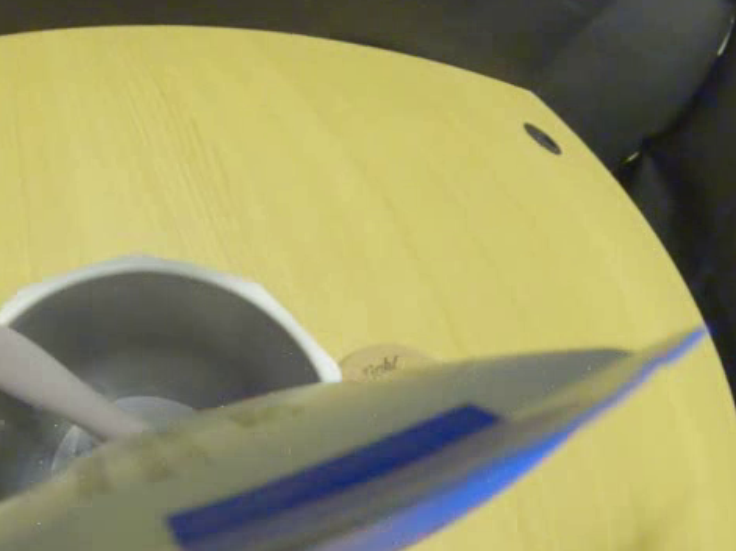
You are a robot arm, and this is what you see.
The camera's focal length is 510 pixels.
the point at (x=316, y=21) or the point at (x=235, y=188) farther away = the point at (x=316, y=21)
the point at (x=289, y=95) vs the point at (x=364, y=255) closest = the point at (x=364, y=255)
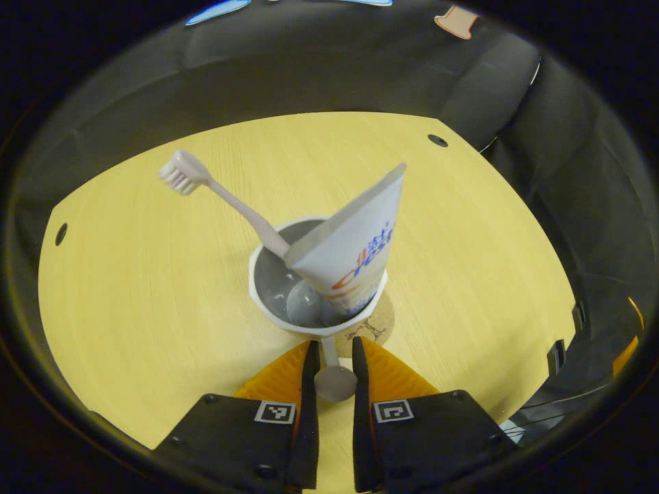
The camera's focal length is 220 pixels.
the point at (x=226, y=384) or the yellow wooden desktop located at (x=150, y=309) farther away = the yellow wooden desktop located at (x=150, y=309)
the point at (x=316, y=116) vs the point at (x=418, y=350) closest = the point at (x=418, y=350)
